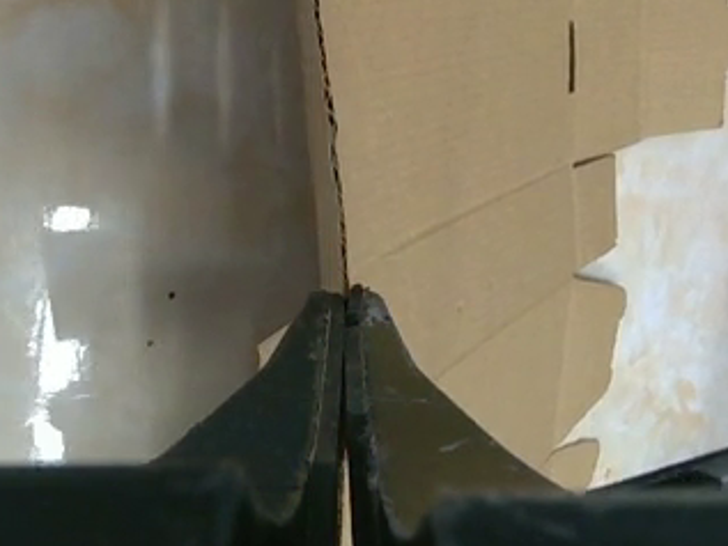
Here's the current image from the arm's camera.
the spot at x=701, y=230 z-depth:
48 cm
sensor-to-spot at x=501, y=274 distance:
33 cm
est. distance the spot at x=322, y=315 to the spot at x=501, y=274:
21 cm
the spot at x=719, y=30 camera distance:
44 cm
nearer of the spot at x=421, y=437 and the spot at x=322, y=315:
the spot at x=421, y=437
